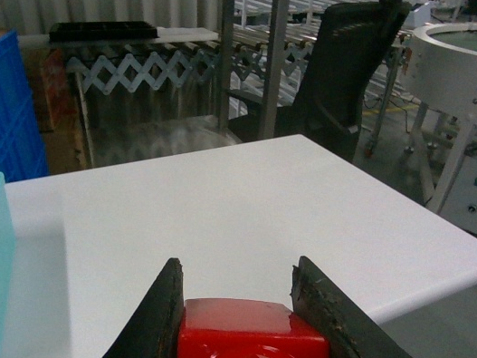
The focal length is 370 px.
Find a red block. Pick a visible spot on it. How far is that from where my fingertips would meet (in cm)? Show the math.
Where the fingertips would meet: at (235, 277), depth ~ 10.1 cm
Red block: at (252, 353), depth ~ 7.1 cm
Forward = object depth - fingertip depth = 7.1 - 10.1 = -3.0 cm
Right of the fingertips ~ 0.1 cm
Down from the fingertips ~ 0.8 cm
Straight-line distance = sqrt(forward**2 + right**2 + down**2) = sqrt((-3.0)**2 + 0.1**2 + 0.8**2) = 3.1 cm
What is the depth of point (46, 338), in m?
0.39
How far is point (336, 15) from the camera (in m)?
1.10
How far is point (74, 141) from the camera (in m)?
1.15
